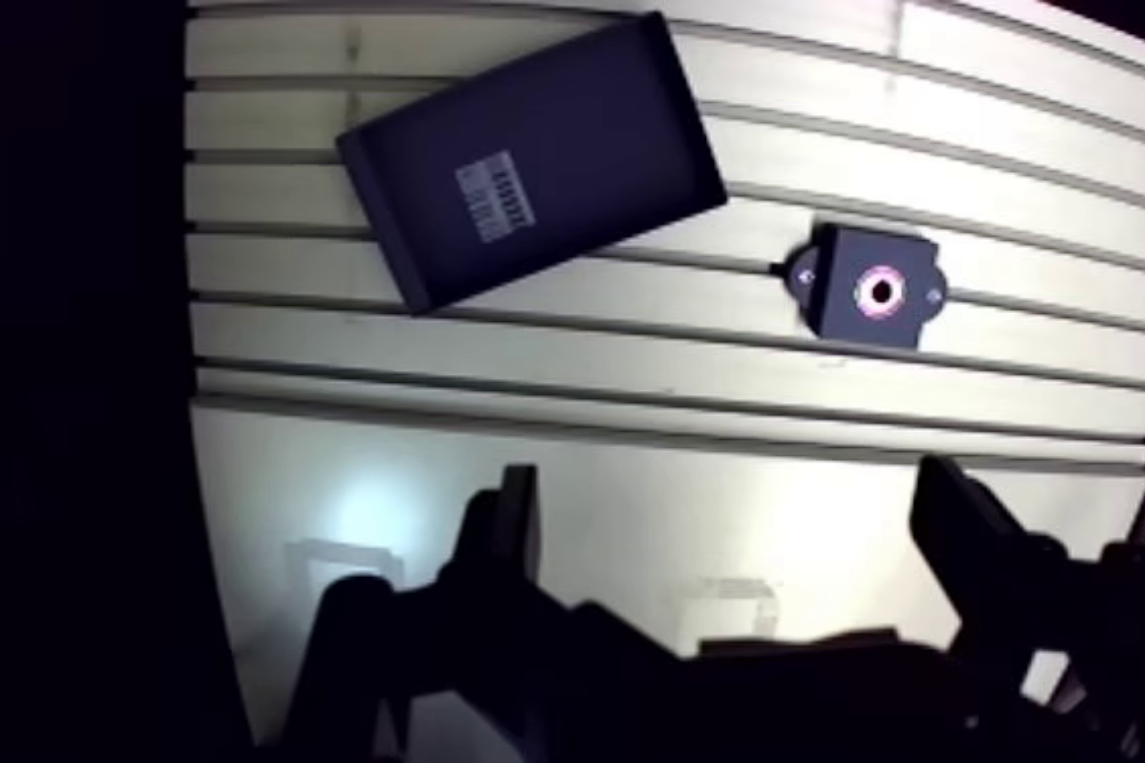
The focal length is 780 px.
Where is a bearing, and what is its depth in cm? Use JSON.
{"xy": [878, 289], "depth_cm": 48.7}
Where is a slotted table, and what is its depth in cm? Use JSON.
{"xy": [549, 414], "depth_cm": 54.0}
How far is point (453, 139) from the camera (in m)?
0.461
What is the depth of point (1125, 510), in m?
0.570
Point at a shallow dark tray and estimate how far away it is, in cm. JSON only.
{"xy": [528, 185], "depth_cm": 47.4}
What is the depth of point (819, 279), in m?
0.492
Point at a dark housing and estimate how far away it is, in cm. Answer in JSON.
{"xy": [835, 305], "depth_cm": 48.6}
